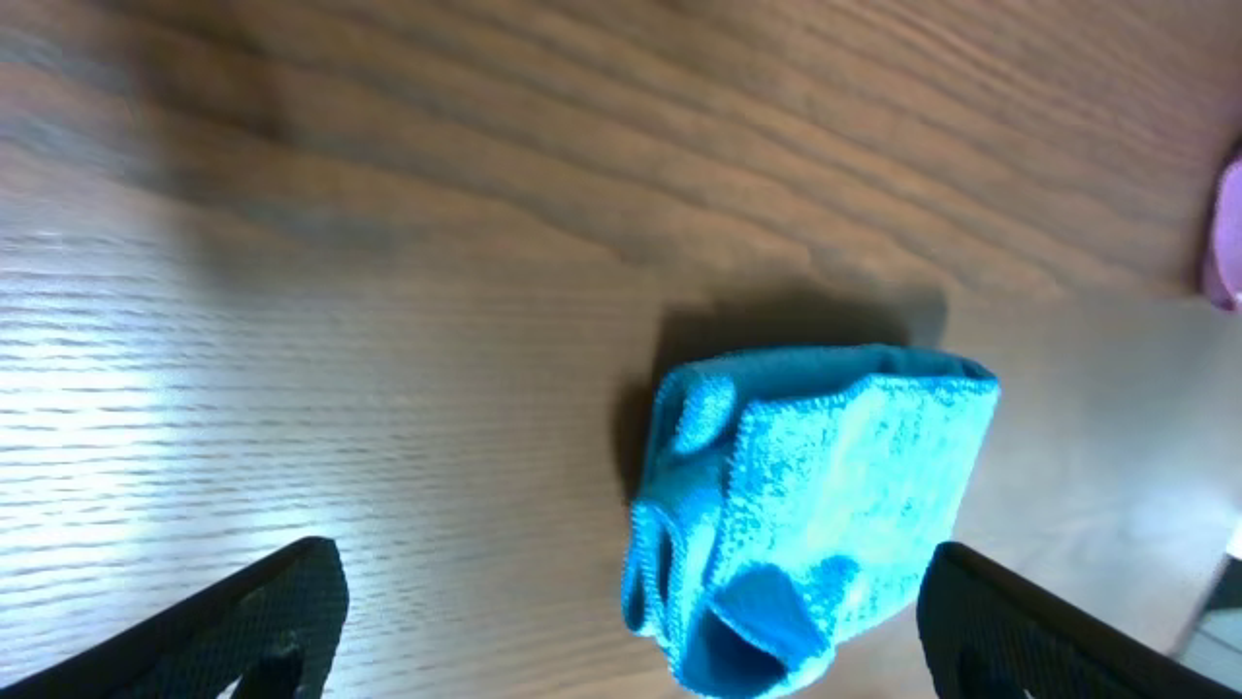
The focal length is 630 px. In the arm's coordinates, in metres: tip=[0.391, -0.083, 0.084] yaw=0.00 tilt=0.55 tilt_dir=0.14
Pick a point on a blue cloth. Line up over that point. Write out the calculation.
Blue cloth: pixel (817, 439)
Going straight down, the gripper lands at: (440, 362)
Offset right in the image ≈ 0.105 m
Offset up in the image ≈ -0.034 m
Image right, in the arm's axes = (cos(yaw), sin(yaw)) = (cos(0.00), sin(0.00)) = (1.000, 0.000)
Image up, in the arm's axes = (-sin(yaw), cos(yaw)) = (0.000, 1.000)
Move = offset right · image right + offset up · image up = 0.105 · (1.000, 0.000) + (-0.034) · (0.000, 1.000) = (0.105, -0.034) m
Target = tip + move = (0.391, -0.083) + (0.105, -0.034) = (0.496, -0.117) m
Length of the move = √(0.105² + (-0.034)²) = 0.110 m
Lined up before the move (within 0.02 m)? 0.110 ≥ 0.02, so no
